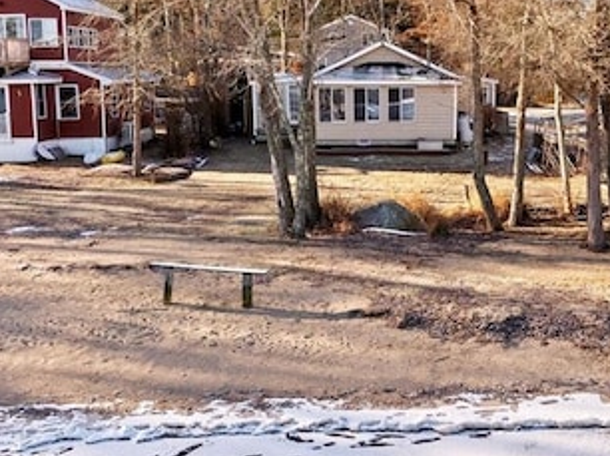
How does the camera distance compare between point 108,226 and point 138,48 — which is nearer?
point 108,226

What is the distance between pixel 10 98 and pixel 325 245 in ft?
55.6

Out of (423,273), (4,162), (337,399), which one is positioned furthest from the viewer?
(4,162)

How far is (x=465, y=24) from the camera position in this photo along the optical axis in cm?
1512

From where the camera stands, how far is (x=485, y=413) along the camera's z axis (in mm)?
6598

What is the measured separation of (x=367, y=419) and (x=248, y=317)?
311 cm

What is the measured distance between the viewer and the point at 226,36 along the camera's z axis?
28426mm

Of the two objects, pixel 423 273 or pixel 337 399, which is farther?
pixel 423 273

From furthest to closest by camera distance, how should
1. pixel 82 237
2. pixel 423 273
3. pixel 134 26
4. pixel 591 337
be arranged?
1. pixel 134 26
2. pixel 82 237
3. pixel 423 273
4. pixel 591 337

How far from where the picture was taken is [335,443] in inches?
243

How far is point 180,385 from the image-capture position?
750 centimetres

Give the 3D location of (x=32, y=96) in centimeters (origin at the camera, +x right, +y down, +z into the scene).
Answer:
(-820, -401, 2714)

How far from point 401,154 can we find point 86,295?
20.0 metres

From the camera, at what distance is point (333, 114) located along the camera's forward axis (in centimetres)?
3044

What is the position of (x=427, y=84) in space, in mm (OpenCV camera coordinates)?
(4223, -4939, 29283)

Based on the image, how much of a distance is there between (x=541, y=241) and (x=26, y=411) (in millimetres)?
9385

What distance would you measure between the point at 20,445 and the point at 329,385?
8.07 ft

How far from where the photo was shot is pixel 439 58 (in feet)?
128

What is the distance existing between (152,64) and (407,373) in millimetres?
17593

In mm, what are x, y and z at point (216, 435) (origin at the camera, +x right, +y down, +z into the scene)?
(-637, 1512, 6401)

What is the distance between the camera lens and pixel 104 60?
29.4 m

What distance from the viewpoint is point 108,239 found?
1454 centimetres

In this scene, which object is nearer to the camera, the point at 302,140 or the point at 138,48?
the point at 302,140
